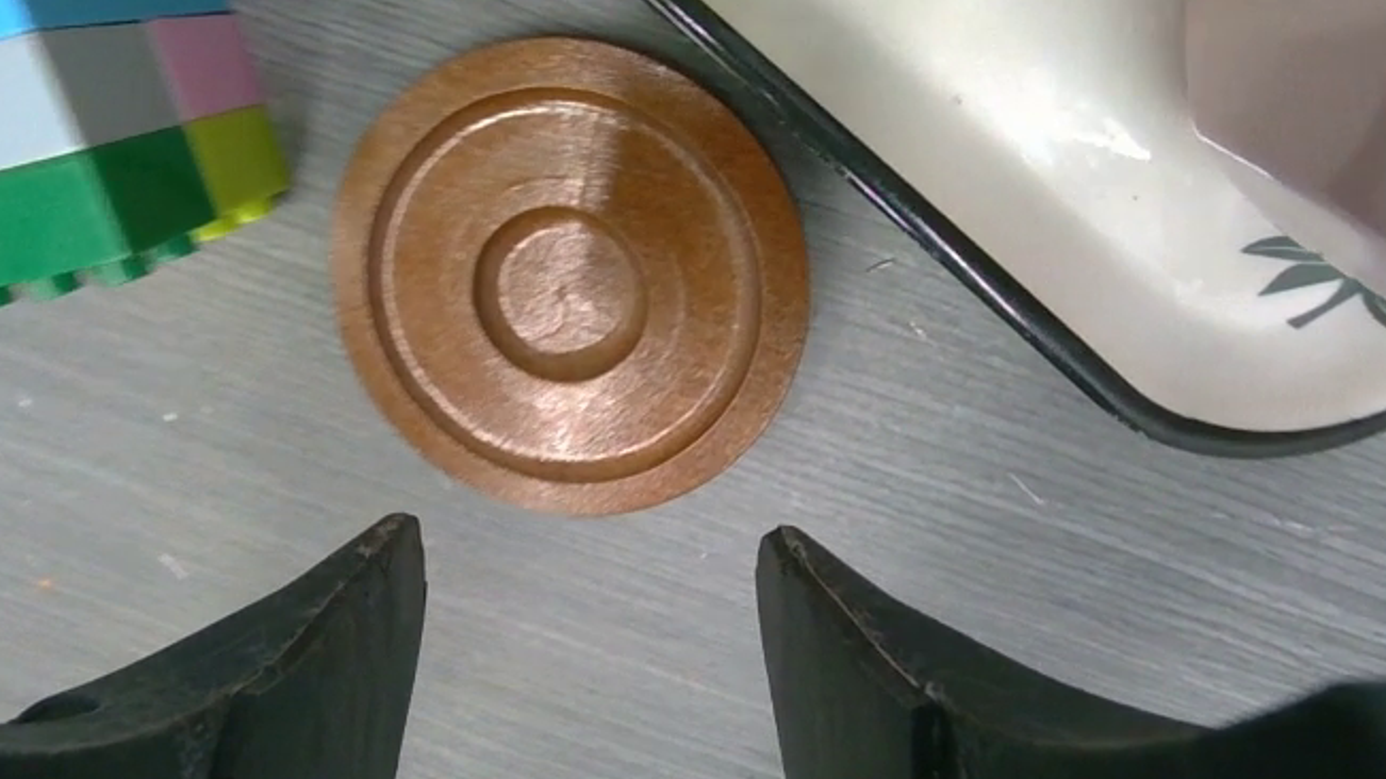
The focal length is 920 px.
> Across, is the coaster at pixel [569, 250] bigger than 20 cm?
no
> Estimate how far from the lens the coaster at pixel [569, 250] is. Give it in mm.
206 mm
